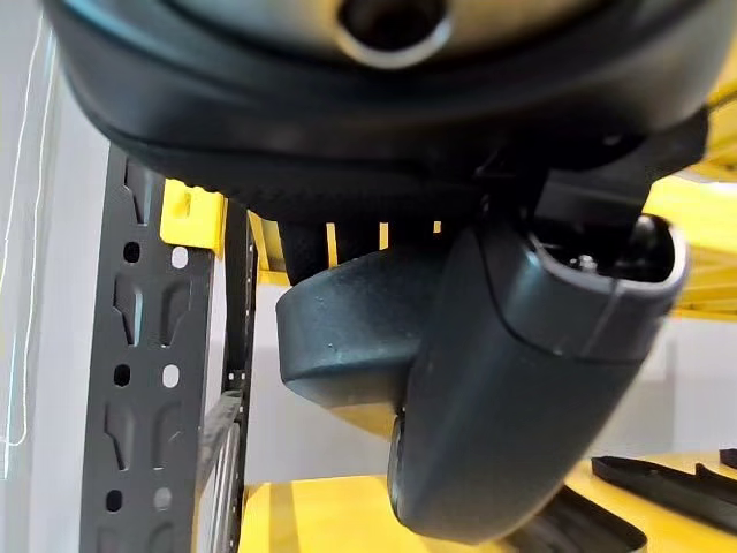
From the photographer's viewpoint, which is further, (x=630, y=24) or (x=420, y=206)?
(x=420, y=206)

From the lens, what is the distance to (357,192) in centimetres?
6.6

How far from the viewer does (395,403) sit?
0.282ft

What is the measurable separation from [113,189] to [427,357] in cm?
20.8

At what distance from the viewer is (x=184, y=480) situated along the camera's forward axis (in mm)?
195

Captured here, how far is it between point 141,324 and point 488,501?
0.198m

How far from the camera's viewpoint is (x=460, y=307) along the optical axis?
0.064 m

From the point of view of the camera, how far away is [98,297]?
18.5 centimetres

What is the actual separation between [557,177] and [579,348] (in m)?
0.027

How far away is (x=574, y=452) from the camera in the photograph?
6.7 cm

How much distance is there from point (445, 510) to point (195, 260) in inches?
7.24

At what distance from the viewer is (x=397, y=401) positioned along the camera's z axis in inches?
3.35

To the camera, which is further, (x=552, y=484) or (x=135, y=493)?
(x=135, y=493)

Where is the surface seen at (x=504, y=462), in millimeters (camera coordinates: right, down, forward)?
(24, 33, 69)

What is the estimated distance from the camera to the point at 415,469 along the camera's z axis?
0.080 m

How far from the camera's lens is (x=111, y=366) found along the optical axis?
0.614 ft

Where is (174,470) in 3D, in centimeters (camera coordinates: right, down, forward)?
(-12.0, 9.9, 19.4)

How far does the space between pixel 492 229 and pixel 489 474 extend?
0.162ft

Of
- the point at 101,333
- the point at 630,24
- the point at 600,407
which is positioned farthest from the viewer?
the point at 101,333

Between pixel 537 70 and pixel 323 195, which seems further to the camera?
pixel 323 195

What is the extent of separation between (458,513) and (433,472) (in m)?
0.014

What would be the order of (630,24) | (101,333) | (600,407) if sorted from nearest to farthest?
(630,24) → (600,407) → (101,333)

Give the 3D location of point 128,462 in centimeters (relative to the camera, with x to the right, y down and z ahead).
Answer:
(-14.2, 9.3, 18.9)
